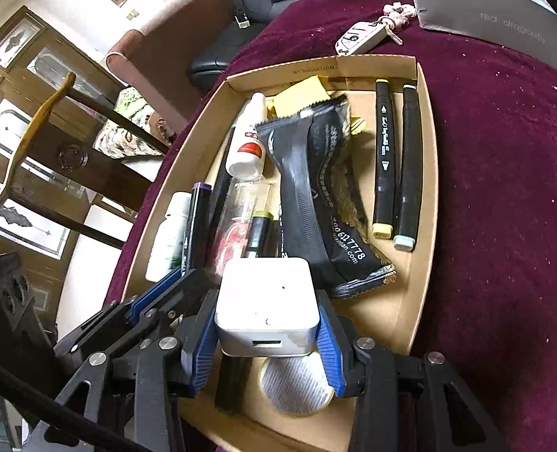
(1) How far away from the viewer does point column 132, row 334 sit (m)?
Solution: 0.101
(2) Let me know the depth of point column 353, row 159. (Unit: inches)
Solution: 6.6
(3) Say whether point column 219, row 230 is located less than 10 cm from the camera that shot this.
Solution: no
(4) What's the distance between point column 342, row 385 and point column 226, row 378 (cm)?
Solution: 10.6
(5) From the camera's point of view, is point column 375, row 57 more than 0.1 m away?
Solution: yes
